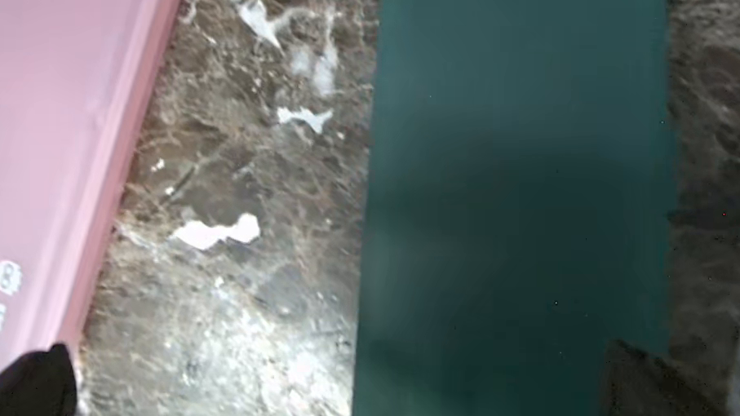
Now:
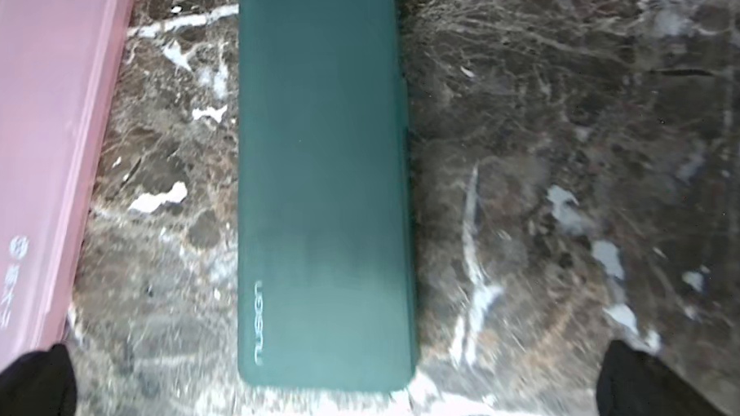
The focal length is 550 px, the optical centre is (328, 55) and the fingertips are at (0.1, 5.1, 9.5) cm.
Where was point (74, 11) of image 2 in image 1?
out of view
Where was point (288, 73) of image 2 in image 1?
[463, 77]
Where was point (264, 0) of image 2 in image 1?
out of view
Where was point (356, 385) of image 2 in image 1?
out of view
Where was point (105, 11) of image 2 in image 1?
out of view
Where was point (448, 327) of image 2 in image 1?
out of view
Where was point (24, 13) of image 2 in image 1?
out of view
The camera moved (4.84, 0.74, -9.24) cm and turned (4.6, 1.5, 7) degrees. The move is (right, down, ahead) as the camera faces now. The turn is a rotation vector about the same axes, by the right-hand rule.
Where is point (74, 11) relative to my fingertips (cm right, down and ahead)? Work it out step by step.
Same point in image 1: out of view, so can't triangulate
Depth ≈ 27.9 cm
Right of the camera = (x - centre x) × depth / focal length = (74 - 328) × 27.9 / 550 = -12.9 cm
Down from the camera = (y - centre y) × depth / focal length = (11 - 55) × 27.9 / 550 = -2.2 cm
From the fingertips = (right, down, depth) - fingertips = (-12.9, -2.2, 27.9) - (0.1, 5.1, 9.5) = (-13.0, -7.3, 18.4) cm
Between the fingers? no
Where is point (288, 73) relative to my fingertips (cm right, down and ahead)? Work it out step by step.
Same point in image 1: (463, 77)
Lens distortion: small
With the camera's turn undone = (463, 77) rotated by (-4.6, -1.5, -7) degrees = (453, 105)
Shift in x = 453 - 288 = 165 px
Pixels from centre = 453 - 328 = 125 px
Depth = (focal length × move right - pixels from centre × move ahead) / shift = (550 × 4.84 - 125 × (-9.24)) / 165 = (2662 - (-1155)) / 165 = 3817 / 165 = 23.1 cm
Right of the camera = (x - centre x) × depth / focal length = (288 - 328) × 23.1 / 550 = -1.7 cm
Down from the camera = (y - centre y) × depth / focal length = (73 - 55) × 23.1 / 550 = 0.8 cm
From the fingertips = (right, down, depth) - fingertips = (-1.7, 0.8, 23.1) - (0.1, 5.1, 9.5) = (-1.8, -4.3, 13.6) cm
Between the fingers? no
